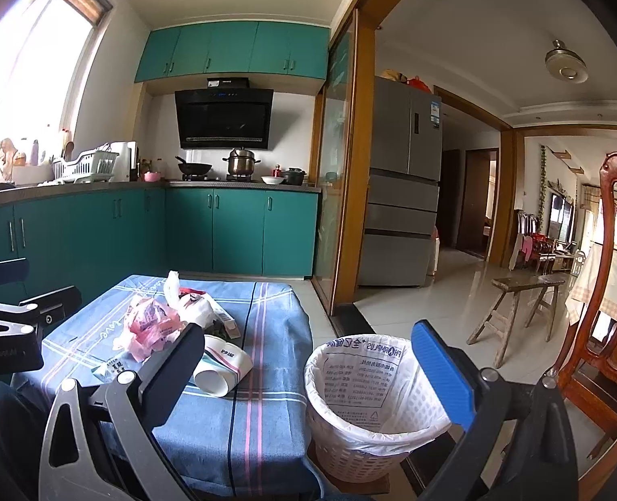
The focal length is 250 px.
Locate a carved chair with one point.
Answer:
(605,243)

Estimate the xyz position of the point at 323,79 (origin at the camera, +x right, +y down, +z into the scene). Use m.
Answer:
(0.133, -1.526, 1.830)

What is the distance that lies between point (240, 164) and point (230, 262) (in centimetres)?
84.9

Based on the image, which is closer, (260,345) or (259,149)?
(260,345)

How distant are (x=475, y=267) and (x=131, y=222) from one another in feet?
13.280

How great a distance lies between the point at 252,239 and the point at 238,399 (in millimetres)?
1766

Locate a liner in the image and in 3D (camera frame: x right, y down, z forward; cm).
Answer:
(370, 398), at (14.4, 34.4, 49.2)

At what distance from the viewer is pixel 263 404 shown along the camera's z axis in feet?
0.930

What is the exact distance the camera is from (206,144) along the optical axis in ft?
6.973

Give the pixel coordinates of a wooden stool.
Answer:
(522, 284)

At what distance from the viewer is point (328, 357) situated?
451 millimetres

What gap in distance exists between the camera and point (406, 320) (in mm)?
1565

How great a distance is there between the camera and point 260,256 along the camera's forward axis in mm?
2038

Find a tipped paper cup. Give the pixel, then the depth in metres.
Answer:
[222,364], 0.306 metres

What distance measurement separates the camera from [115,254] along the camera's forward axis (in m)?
1.077

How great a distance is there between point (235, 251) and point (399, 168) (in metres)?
1.520

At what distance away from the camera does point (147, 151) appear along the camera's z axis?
6.723 ft

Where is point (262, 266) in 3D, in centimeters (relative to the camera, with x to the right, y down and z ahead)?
(-38.4, 13.0, 206.2)

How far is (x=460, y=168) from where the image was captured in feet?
13.788

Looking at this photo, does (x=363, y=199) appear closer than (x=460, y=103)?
Yes

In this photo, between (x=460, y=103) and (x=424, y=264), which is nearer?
(x=424, y=264)
